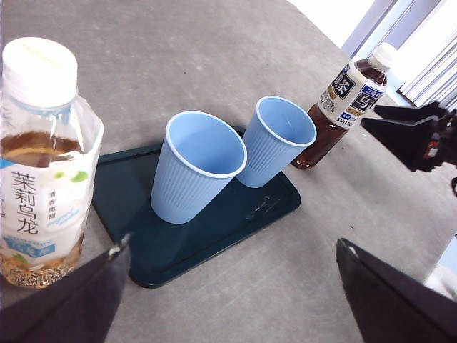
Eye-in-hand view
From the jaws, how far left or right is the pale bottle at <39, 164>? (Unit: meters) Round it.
left 0.10 meters
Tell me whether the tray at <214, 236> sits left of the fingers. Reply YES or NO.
YES
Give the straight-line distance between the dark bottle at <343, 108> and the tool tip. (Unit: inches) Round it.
approx. 15 inches
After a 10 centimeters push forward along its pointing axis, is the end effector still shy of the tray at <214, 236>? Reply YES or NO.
YES
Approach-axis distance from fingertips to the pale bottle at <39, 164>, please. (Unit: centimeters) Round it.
approx. 5 centimeters
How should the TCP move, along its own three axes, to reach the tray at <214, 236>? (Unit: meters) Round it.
left 0.02 meters; down 0.13 meters; forward 0.23 meters
